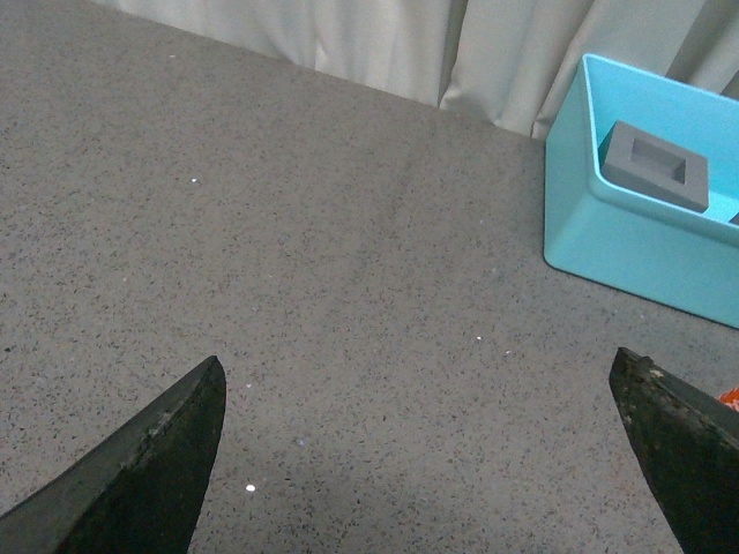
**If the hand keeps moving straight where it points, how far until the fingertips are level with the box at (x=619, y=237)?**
26.2 cm

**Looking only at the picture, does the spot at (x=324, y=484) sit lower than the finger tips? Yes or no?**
yes

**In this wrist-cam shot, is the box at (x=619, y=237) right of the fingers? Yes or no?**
yes

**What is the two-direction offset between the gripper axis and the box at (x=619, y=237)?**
right: 19.4 cm / down: 8.6 cm

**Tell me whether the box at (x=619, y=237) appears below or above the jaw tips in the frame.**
above

